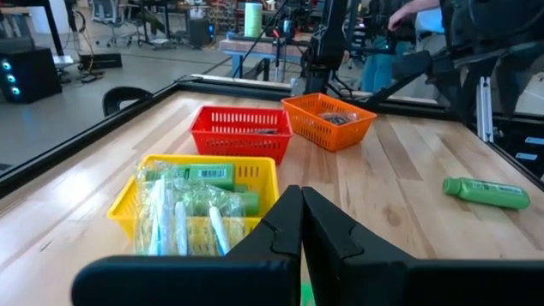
Question: Between point (495, 211) and point (147, 233), which is nearer the lens?
Answer: point (147, 233)

Question: How far do you reckon point (72, 161) is from point (147, 233)? (Unit: centimetres) No need to be exact. Digits only.
Answer: 31

Question: Which of point (486, 162) and point (57, 117) is the camera farther from?
Answer: point (57, 117)

Question: Is point (77, 147) farther from the camera than point (446, 147)? Reply YES or NO.
Answer: NO.

Question: Say the depth of point (72, 161). (Unit: centimetres) No need to be exact. Digits only.
Answer: 43

Question: Give an estimate of the distance between point (57, 117) and point (486, 162). (Unit: centimetres) No need to be exact. Digits only.
Answer: 338

